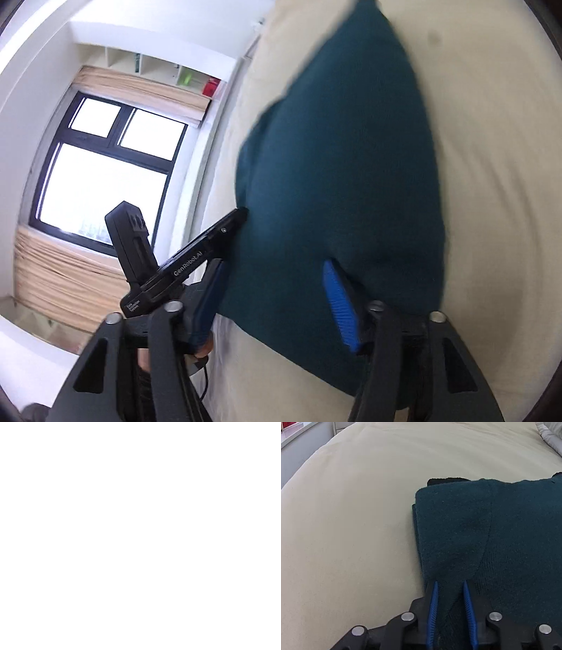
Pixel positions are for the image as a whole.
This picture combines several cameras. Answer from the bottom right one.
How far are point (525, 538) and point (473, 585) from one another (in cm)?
8.1

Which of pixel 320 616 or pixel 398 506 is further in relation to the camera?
pixel 398 506

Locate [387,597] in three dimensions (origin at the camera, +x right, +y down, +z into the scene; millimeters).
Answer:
(-30, 50, 130)

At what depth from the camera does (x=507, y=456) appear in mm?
318

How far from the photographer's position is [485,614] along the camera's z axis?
74 millimetres

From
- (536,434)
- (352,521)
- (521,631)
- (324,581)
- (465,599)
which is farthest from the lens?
(536,434)

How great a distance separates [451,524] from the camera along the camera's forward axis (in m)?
0.150

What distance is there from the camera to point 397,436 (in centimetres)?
33.9

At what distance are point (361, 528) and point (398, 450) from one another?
195 mm

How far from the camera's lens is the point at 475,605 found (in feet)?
0.273

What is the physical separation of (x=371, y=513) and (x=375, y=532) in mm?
29

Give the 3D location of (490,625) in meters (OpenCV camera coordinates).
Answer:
(0.031, 0.043, 0.066)

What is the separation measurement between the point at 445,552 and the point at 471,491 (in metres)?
0.089

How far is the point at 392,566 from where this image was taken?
5.80 inches

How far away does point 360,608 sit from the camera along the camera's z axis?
0.124 m

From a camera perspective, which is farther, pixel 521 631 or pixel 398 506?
pixel 398 506

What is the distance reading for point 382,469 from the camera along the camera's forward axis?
243 mm

